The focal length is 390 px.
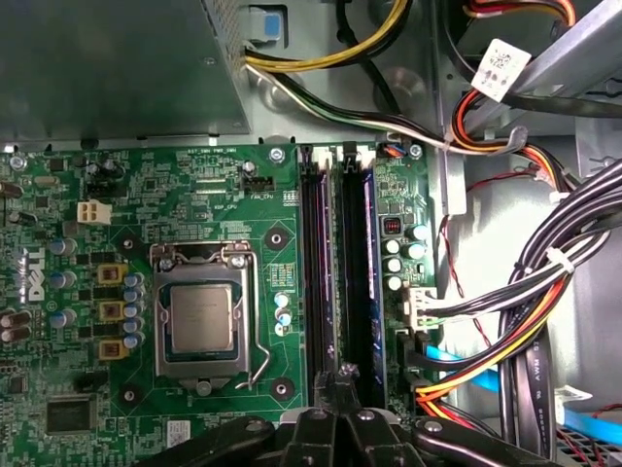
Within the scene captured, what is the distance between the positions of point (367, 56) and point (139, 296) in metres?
0.157

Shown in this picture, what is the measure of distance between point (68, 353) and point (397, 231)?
0.580 ft

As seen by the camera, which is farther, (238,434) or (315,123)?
(315,123)

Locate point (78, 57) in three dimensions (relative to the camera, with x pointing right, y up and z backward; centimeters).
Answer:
(-7.9, 6.1, -12.9)

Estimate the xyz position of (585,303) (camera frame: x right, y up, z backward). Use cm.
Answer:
(15.8, -3.7, -21.9)

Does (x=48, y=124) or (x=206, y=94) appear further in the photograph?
(x=48, y=124)

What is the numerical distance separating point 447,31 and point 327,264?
11.3 cm

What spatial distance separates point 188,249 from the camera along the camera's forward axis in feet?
0.639

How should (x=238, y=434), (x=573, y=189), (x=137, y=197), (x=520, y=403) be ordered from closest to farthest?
(x=238, y=434), (x=520, y=403), (x=573, y=189), (x=137, y=197)

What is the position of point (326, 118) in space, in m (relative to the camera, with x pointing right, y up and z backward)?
(0.008, 0.063, -0.200)

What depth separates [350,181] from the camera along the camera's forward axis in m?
0.192

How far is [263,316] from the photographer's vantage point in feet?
0.640

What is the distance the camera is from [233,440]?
91 mm

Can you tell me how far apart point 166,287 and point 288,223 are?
6.8 cm

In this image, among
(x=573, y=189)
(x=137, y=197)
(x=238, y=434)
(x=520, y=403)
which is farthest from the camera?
(x=137, y=197)

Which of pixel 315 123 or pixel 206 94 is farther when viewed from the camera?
pixel 315 123

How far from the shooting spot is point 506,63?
0.128m

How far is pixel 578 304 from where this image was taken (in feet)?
0.717

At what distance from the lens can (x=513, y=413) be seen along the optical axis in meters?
0.150

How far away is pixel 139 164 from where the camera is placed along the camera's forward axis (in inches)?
7.85

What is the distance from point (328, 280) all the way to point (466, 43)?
0.144 metres

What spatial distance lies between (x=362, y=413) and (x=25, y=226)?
0.189 meters

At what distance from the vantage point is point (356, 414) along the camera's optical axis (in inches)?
4.26
